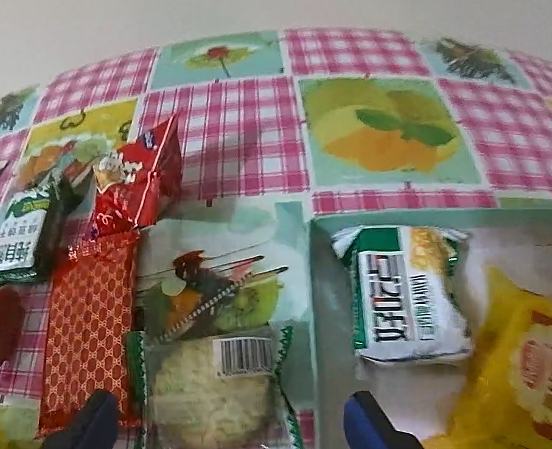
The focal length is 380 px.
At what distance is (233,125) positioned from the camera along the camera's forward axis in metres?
0.265

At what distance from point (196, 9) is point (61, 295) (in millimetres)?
297

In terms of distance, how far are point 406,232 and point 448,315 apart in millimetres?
44

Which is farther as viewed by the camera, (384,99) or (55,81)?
(55,81)

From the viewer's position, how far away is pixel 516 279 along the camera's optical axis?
0.592ft

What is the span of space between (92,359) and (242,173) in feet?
0.468

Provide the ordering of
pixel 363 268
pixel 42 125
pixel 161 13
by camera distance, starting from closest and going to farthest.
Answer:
pixel 363 268, pixel 42 125, pixel 161 13

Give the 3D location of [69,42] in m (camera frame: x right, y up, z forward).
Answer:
(-0.213, 0.211, 0.331)

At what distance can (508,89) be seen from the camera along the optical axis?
0.288m

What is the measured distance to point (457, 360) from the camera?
14.7 centimetres

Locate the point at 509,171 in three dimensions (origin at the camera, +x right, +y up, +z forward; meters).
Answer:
(0.167, 0.045, 0.230)

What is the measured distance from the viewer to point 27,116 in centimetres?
31.2

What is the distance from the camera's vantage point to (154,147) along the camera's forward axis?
0.200 meters

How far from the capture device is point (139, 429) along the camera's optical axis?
146mm

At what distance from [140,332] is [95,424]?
0.292 ft

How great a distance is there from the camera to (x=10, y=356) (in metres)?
0.174

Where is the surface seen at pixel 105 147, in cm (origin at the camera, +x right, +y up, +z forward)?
(-13.0, 6.5, 26.9)

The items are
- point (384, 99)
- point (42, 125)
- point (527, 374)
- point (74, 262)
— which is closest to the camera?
point (527, 374)

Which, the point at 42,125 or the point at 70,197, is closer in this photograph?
the point at 70,197

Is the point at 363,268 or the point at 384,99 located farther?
the point at 384,99

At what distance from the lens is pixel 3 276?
0.195 m

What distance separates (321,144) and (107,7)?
269 millimetres

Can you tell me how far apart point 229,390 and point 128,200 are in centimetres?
10.9
